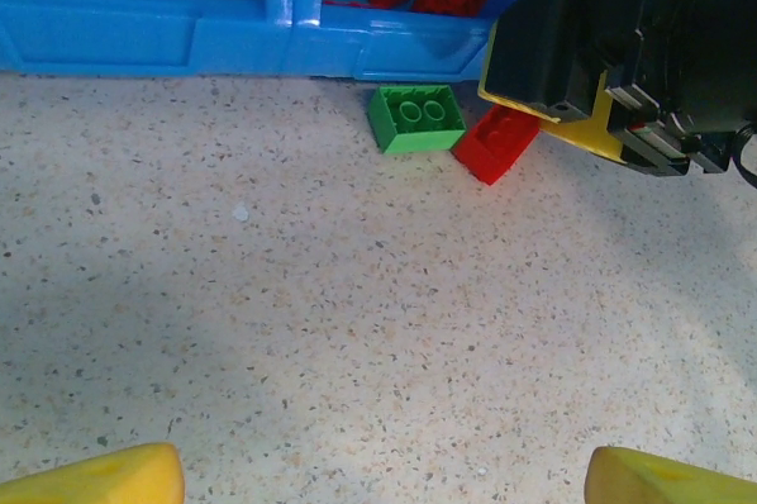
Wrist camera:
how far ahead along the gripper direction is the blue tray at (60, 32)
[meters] Close to 0.143m.
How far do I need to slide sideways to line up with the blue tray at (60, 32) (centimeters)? It comes to 12.6cm left.
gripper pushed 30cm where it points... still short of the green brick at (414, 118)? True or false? False.
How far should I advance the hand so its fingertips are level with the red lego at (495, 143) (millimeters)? Roughly 232mm ahead of the tips.
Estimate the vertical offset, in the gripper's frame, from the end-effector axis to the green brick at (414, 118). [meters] It's 0.034m up in the gripper's frame.
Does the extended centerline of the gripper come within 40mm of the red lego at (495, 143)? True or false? False.
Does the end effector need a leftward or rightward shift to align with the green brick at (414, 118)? Hmm, right.
